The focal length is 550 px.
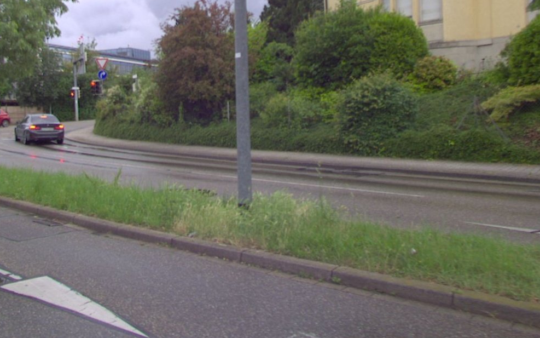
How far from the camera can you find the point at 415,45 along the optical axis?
63.8 ft

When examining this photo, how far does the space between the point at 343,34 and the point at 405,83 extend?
3.62m

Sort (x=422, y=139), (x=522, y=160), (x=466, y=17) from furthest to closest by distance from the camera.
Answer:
(x=466, y=17)
(x=422, y=139)
(x=522, y=160)

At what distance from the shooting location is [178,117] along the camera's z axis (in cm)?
2419

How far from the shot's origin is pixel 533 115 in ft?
52.6

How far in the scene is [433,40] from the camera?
2306cm

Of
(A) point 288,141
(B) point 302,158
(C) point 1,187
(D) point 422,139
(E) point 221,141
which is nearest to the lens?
(C) point 1,187

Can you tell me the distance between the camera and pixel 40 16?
1067 centimetres

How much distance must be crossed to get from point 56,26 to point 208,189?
16.1 feet

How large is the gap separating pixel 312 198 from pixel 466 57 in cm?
1539

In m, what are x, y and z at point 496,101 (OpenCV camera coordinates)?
(6.24, -1.89, 16.30)

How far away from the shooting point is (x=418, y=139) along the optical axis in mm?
15966

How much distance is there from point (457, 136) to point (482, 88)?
3197 millimetres

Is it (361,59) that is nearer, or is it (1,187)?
(1,187)

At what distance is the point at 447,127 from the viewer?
53.9 feet

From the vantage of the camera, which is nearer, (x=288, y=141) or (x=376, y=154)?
(x=376, y=154)

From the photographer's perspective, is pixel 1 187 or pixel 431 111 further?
pixel 431 111

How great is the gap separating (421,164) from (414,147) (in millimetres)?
1320

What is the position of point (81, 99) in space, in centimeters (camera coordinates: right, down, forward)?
(-1999, -707, 5568)

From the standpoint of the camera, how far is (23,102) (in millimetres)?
52703

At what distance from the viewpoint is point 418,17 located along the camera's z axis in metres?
23.5

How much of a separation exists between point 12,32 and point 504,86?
14.0 m

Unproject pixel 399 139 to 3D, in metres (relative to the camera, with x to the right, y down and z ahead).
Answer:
(3.61, -0.86, 16.30)
